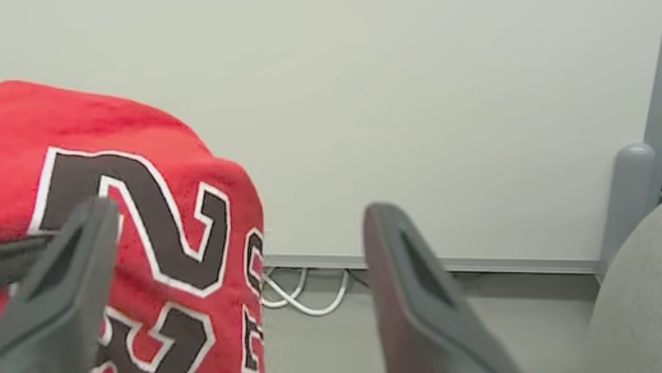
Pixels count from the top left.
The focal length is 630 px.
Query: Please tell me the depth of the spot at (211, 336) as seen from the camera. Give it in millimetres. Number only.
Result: 201
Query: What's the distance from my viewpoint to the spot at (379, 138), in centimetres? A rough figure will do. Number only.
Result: 76
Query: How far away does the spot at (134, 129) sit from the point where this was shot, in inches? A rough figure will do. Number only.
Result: 8
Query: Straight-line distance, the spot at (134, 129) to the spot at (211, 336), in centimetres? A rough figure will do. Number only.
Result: 8
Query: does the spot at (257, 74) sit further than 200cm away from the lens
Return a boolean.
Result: false
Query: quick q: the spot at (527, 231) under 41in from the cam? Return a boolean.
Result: true
